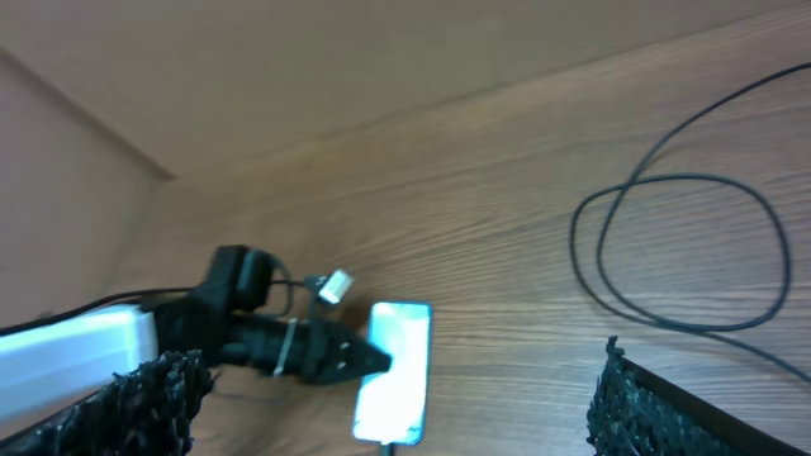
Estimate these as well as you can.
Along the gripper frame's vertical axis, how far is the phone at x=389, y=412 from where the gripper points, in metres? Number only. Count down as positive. 0.318
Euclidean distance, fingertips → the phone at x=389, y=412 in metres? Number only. 0.415
